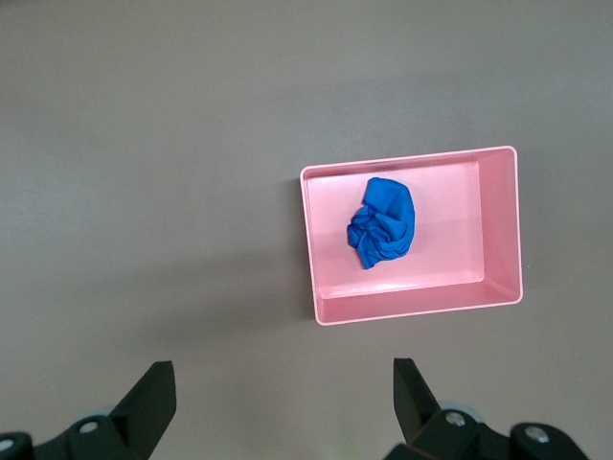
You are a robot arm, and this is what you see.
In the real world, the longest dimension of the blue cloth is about 6 inches.
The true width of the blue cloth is 4 inches.
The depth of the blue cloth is 24 inches.
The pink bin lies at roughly 26 inches from the camera.
